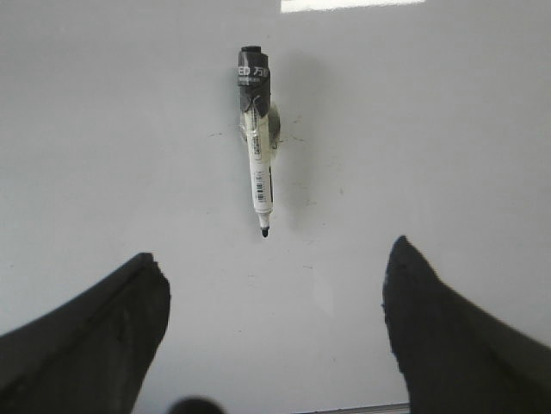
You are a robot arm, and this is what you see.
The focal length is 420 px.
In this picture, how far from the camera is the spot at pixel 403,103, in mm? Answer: 303 mm
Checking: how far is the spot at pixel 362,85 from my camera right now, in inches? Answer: 11.7 in
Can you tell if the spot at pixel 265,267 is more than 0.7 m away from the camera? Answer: No
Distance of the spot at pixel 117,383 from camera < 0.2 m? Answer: Yes
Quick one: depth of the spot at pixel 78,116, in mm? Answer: 297 mm
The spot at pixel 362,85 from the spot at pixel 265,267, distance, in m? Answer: 0.160 m
